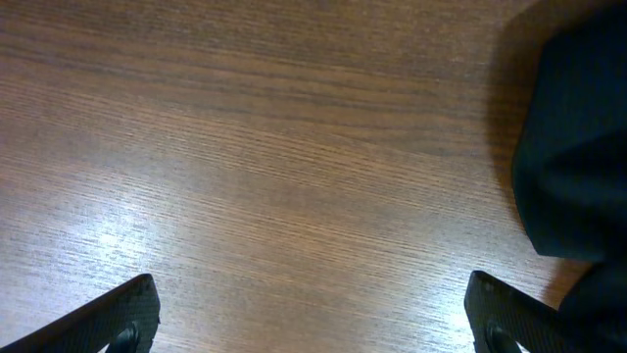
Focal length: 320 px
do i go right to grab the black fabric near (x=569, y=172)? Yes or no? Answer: Yes
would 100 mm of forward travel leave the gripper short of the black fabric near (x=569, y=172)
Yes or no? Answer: No
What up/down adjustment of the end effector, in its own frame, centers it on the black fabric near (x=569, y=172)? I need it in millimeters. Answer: 5 up
